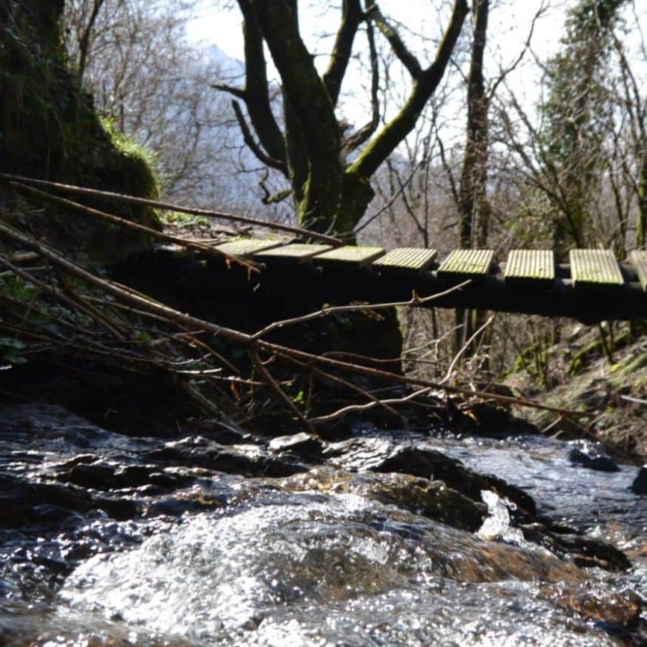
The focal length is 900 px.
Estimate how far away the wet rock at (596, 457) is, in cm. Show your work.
Endpoints: (567, 457), (619, 466)
True span ~ 34.6 cm
Apparent span = sqrt((619 - 567)**2 + (466 - 457)**2) = 53 px
Depth = focal length * true span / apparent span = 900 * 34.6 / 53 = 587.5 cm
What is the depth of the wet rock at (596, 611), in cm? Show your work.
Endpoints: (542, 587), (635, 632)
True span ~ 28.0 cm
Apparent span = sqrt((635 - 542)**2 + (632 - 587)**2) = 103 px
Depth = focal length * true span / apparent span = 900 * 28.0 / 103 = 244.7 cm
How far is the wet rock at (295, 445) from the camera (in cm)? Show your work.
Endpoints: (268, 442), (323, 451)
True span ~ 23.7 cm
Apparent span = sqrt((323 - 268)**2 + (451 - 442)**2) = 56 px
Depth = focal length * true span / apparent span = 900 * 23.7 / 56 = 380.9 cm
